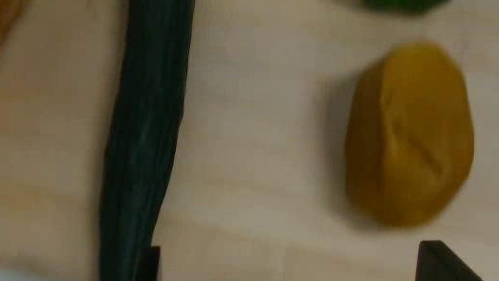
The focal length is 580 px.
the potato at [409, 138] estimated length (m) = 0.093
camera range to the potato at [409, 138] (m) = 0.278
